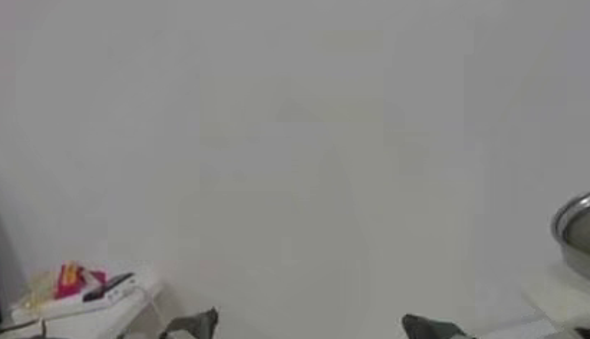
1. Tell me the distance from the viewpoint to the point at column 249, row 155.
661 mm
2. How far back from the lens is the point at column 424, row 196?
643 mm
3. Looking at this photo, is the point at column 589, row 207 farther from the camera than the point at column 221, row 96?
No
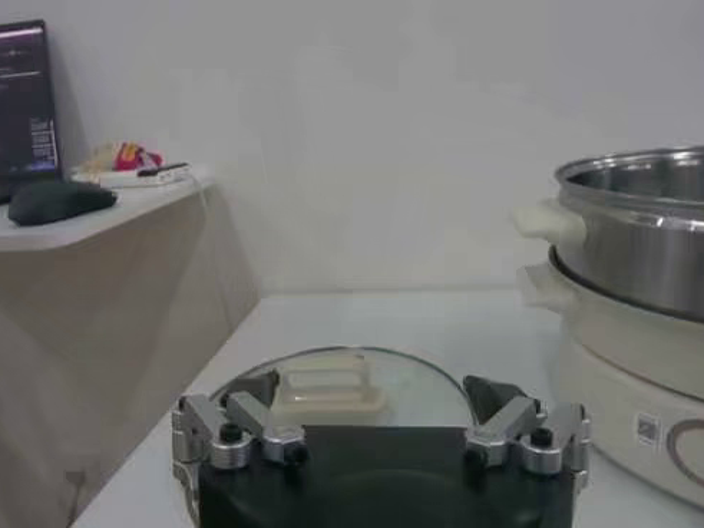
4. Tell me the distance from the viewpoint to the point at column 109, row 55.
721 mm
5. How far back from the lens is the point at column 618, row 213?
308 mm
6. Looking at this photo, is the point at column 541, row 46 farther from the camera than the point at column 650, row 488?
Yes
